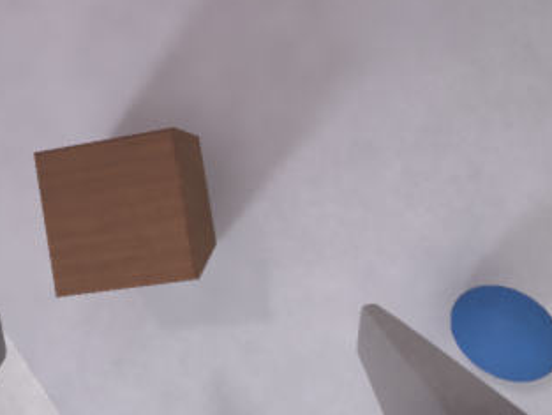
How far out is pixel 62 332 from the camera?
0.664ft

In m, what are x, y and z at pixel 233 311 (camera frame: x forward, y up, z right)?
(0.205, -0.056, -0.025)

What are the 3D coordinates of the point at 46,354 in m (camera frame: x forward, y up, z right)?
(0.204, -0.086, -0.137)

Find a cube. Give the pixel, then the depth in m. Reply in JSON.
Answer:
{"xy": [126, 212], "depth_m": 0.135}

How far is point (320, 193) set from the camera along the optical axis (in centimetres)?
19.9

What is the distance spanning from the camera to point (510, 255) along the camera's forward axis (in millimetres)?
208

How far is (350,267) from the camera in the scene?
205 millimetres

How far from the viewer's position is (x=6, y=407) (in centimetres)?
111.9

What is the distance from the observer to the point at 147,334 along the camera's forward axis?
0.205m

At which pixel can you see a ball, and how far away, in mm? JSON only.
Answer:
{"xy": [507, 332], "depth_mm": 174}

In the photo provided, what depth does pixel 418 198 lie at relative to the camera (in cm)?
20.2

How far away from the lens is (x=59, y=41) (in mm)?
179
